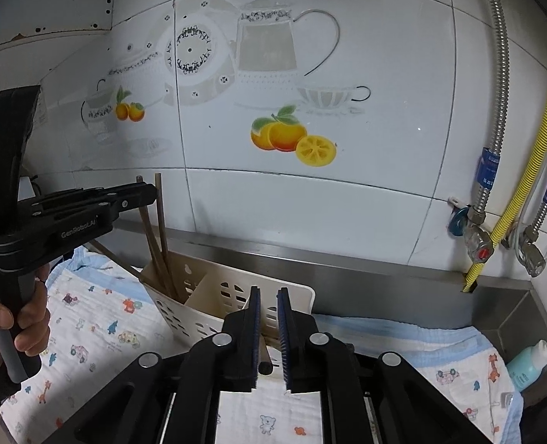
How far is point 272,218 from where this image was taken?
0.323m

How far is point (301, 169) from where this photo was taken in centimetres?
27.7

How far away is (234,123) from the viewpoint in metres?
0.264

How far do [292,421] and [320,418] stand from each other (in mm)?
36

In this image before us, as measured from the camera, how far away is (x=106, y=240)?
412 millimetres

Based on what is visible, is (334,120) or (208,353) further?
(334,120)

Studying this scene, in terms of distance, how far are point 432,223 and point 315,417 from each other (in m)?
0.295

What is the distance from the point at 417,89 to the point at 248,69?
0.187 m

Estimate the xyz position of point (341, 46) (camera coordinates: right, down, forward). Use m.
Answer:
(0.071, -0.184, 0.190)

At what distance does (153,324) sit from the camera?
33.3cm

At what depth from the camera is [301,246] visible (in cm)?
33.5

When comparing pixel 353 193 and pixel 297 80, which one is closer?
pixel 297 80

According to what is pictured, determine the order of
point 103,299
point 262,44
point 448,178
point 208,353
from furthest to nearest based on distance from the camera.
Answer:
point 103,299
point 448,178
point 262,44
point 208,353

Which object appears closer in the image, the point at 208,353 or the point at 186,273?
the point at 208,353

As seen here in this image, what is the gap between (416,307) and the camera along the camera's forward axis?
0.308 meters

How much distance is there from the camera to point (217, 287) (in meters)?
0.283

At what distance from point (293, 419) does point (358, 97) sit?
386 millimetres

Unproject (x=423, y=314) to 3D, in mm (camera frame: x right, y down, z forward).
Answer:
(250, 148, 312)

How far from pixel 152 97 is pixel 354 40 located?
262 mm

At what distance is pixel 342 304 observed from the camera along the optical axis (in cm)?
33.8

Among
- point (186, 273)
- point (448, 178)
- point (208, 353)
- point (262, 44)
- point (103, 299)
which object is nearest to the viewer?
point (208, 353)

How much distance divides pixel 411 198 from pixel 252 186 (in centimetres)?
20.4

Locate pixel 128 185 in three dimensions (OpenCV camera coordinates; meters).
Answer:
(-0.130, -0.035, 0.182)
